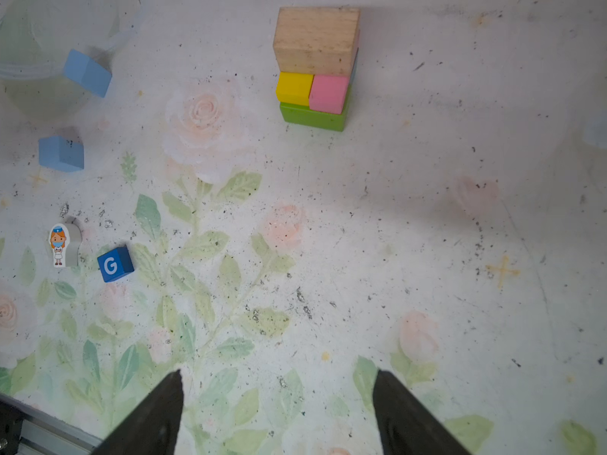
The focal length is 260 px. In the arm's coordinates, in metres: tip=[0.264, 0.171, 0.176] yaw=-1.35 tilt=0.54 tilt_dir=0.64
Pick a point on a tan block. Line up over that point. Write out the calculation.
Tan block: pixel (315, 39)
Going straight down, the gripper lands at: (315, 297)
Gap right in the picture: about 0.007 m
Gap up in the picture: about 0.188 m
Picture right, in the arm's axes = (cos(yaw), sin(yaw)) = (cos(-1.35), sin(-1.35)) = (0.219, -0.976)
Picture up, in the arm's axes = (-sin(yaw), cos(yaw)) = (0.976, 0.219)
Move = gap right * picture right + gap up * picture up = 0.007 * (0.219, -0.976) + 0.188 * (0.976, 0.219) = (0.185, 0.034) m
New position = tip + move = (0.264, 0.171) + (0.185, 0.034) = (0.449, 0.205) m
Length of the move = sqrt(0.185^2 + 0.034^2) = 0.188 m
Lined up to begin with (within 0.02 m)? 0.188 >= 0.02, so no
